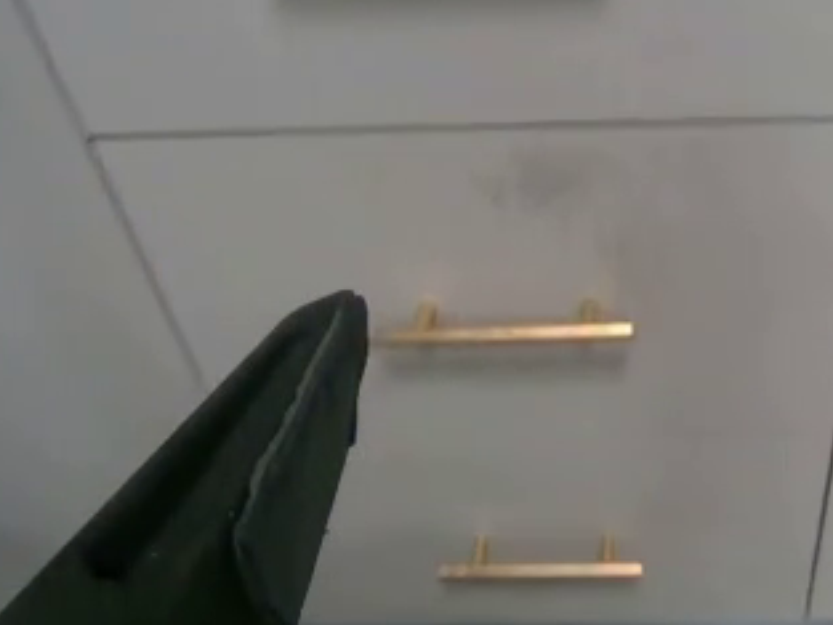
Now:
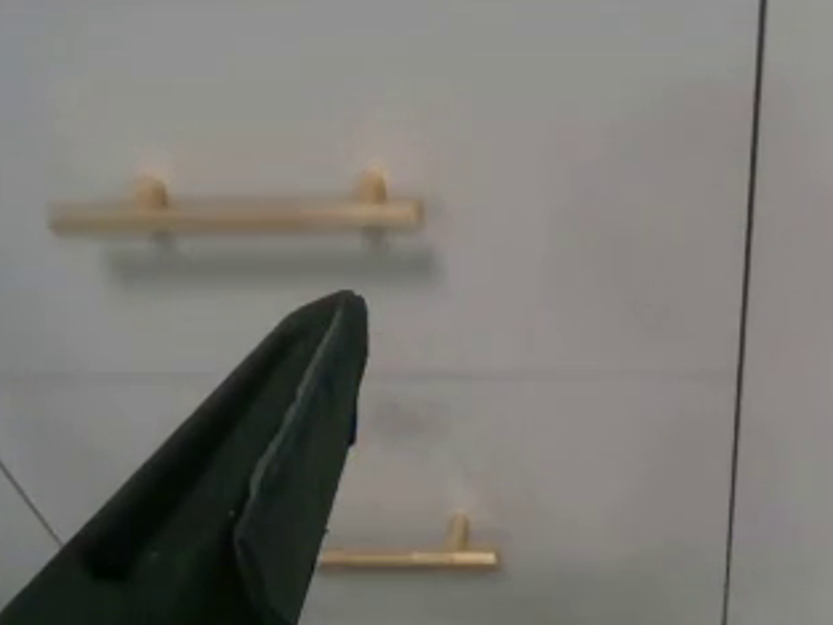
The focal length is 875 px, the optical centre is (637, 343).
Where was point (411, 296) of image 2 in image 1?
[578, 18]
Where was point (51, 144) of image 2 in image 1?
out of view
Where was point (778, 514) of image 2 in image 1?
out of view
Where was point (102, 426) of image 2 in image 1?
[251, 186]
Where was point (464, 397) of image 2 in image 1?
[611, 148]
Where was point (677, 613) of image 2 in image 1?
[787, 419]
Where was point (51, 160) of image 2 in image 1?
out of view
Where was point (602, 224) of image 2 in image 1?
out of view
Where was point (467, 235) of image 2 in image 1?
out of view
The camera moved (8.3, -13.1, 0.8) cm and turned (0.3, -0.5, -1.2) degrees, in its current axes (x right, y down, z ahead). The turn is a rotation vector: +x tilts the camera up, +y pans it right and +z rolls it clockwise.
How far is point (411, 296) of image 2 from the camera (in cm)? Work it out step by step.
In image 1: (578, 18)
Lens distortion: small
Corrected for the turn = (578, 18) rotated by (-0.3, 0.5, 1.2) degrees = (593, 22)
Parallax in y = 22 - 296 = -274 px
Pixels from centre = 22 - 343 = -321 px
Depth = (focal length * move down - pixels from centre * move ahead) / parallax = (875 * (-13.1) - (-321) * 0.8) / (-274) = (-11462.5 - (-256.8)) / (-274) = -11205.7 / (-274) = 40.9 cm
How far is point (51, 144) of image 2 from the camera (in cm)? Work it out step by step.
In image 1: out of view, so can't triangulate
Estimated depth ~ 34.7 cm
